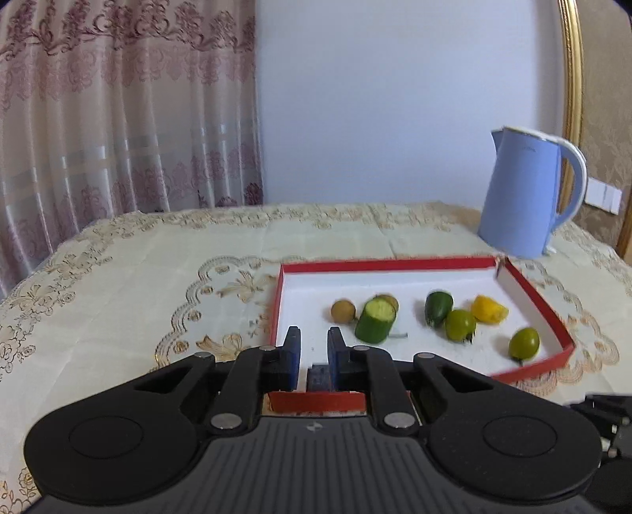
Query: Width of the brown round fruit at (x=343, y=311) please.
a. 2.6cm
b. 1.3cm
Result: a
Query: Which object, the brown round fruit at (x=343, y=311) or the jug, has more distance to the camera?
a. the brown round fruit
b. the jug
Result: b
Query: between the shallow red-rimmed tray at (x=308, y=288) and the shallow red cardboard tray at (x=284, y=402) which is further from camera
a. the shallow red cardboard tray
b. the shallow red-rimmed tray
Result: b
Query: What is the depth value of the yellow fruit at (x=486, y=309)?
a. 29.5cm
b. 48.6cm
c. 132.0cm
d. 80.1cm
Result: a
